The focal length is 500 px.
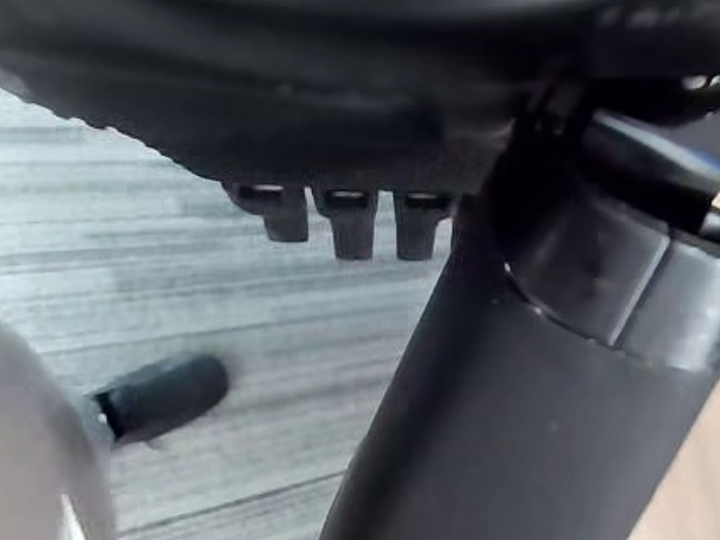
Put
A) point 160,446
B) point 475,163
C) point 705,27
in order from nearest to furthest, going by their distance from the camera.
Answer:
point 705,27 → point 475,163 → point 160,446

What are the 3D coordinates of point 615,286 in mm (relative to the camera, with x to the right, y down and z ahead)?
(24, 1, 46)

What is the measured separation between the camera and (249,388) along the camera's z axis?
0.579 metres

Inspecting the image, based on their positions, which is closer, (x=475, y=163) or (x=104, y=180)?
(x=475, y=163)

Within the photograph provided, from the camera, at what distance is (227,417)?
0.565 m

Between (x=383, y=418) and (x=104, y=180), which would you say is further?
(x=104, y=180)

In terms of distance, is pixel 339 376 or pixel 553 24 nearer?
pixel 553 24

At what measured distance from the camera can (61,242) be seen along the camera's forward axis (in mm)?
575

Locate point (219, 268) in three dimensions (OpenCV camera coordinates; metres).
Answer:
(-0.158, 0.000, 0.609)

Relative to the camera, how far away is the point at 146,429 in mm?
515

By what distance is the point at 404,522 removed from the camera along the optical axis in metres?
0.053

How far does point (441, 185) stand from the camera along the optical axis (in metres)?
0.079

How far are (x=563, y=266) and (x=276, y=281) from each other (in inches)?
23.05

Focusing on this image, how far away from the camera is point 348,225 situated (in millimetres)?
149

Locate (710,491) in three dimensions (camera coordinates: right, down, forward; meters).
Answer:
(0.487, 0.307, 0.622)

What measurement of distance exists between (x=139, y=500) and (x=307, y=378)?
20.5 cm

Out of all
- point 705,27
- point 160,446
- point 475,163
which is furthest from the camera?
point 160,446

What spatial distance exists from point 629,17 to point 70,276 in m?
0.613

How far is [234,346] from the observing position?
58.8 centimetres

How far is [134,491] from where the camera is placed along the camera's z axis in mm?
523

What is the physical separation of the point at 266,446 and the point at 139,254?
0.816 feet
